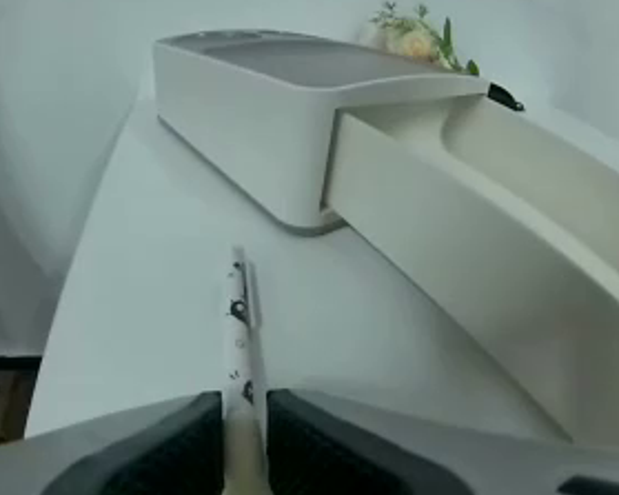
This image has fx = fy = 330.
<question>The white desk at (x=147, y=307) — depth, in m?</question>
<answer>0.15 m</answer>
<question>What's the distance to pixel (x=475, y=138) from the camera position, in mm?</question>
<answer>270 mm</answer>
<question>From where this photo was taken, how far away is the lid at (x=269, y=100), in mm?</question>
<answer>172 mm</answer>
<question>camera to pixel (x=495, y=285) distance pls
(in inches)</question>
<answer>5 in</answer>
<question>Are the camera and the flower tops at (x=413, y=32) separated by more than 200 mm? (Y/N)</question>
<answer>Y</answer>
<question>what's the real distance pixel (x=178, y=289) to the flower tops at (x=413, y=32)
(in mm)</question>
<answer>485 mm</answer>
